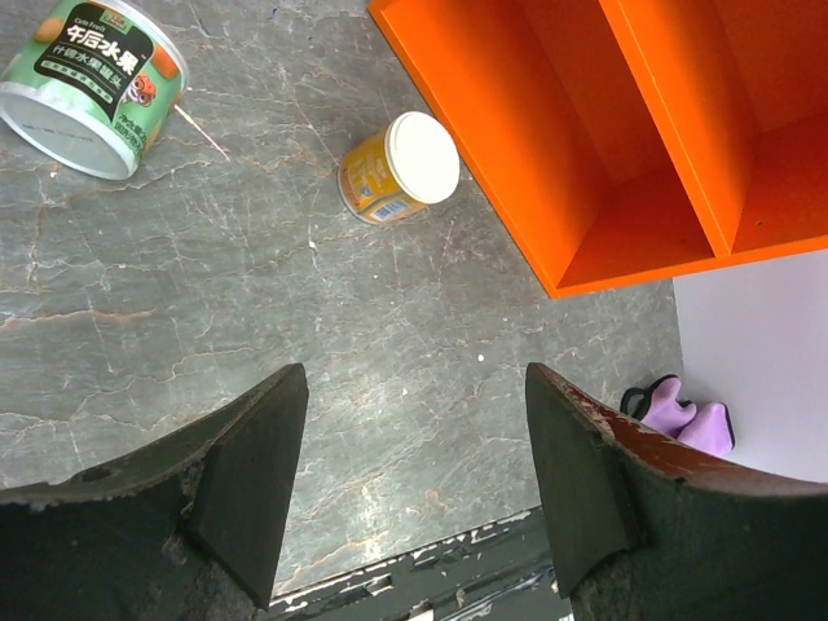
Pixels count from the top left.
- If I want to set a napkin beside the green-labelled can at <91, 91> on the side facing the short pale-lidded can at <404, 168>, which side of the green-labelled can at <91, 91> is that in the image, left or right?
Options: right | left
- right
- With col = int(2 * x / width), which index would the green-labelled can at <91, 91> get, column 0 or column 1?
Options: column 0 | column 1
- column 0
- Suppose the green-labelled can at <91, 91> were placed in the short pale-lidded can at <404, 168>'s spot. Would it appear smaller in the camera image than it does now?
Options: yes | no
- yes
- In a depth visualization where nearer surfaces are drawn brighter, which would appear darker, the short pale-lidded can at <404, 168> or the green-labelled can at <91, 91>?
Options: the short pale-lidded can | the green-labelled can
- the short pale-lidded can
